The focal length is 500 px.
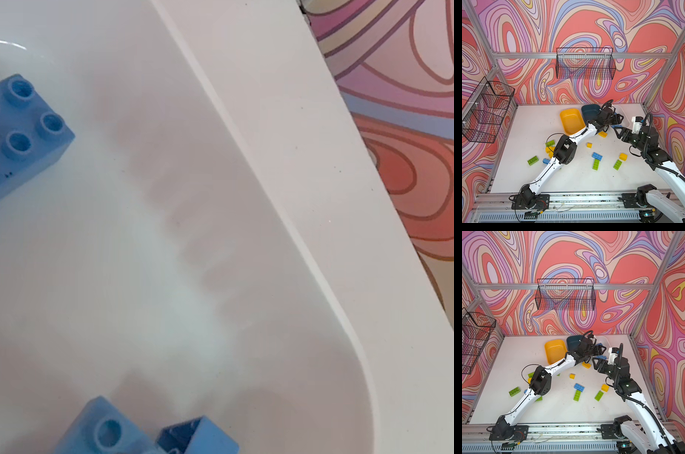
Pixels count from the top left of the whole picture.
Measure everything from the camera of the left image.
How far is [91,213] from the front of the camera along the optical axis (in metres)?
0.231

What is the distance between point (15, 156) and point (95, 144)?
1.97 inches

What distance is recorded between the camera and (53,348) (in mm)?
203

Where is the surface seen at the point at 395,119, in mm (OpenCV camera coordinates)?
(160, -95, 445)

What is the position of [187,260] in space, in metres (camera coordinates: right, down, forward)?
(-0.017, 0.014, 0.242)

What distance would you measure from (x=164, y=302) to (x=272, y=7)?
0.834 feet

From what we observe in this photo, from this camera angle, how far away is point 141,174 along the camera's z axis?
0.795 feet

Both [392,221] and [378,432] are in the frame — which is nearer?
[378,432]

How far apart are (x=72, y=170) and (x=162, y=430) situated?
11.0cm

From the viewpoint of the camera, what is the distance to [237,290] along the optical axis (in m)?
0.231

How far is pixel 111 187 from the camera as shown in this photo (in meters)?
0.242

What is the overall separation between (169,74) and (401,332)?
227mm

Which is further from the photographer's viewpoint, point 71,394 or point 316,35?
point 316,35

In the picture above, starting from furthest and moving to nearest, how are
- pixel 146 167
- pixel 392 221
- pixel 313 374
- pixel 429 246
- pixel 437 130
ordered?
pixel 429 246 → pixel 437 130 → pixel 392 221 → pixel 146 167 → pixel 313 374

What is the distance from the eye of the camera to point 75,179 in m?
0.233

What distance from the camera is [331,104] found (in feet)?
1.265

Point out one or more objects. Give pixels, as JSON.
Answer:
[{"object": "white bin", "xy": [275, 194]}]

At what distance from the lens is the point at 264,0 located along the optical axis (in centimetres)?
38.2
